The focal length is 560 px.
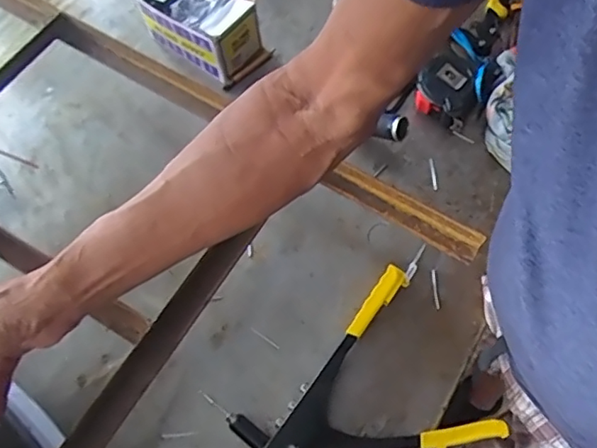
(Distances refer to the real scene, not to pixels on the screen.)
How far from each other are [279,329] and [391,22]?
1.208 ft

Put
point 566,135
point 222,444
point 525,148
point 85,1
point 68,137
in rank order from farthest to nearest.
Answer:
point 85,1 > point 68,137 > point 222,444 > point 525,148 > point 566,135

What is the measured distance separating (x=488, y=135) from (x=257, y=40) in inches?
12.58

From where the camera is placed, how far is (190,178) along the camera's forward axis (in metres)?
0.416

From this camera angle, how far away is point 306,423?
21.41 inches

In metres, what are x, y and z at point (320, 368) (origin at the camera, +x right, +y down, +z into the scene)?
(0.024, 0.147, 0.577)

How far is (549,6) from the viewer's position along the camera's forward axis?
268mm

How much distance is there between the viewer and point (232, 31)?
0.686 meters

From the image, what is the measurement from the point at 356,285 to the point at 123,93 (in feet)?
1.336

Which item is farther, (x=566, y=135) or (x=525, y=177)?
(x=525, y=177)

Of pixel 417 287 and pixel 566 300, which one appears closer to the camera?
pixel 566 300

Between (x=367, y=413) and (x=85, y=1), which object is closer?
(x=367, y=413)

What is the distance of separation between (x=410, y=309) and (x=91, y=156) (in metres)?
0.418

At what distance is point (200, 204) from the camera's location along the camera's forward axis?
0.418 meters

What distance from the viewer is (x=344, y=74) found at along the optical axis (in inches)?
14.54

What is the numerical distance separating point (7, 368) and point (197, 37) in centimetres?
41.4

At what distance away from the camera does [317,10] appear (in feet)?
2.582

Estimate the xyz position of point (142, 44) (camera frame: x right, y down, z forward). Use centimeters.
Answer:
(-20.3, -23.8, 76.7)

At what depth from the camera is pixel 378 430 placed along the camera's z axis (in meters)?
0.557

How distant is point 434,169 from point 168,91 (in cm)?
32.6

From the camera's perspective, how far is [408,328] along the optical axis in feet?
1.936

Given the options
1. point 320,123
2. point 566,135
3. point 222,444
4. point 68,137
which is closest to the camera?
point 566,135

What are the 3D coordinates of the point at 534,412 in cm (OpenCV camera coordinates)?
(22.6, 18.1, 52.0)
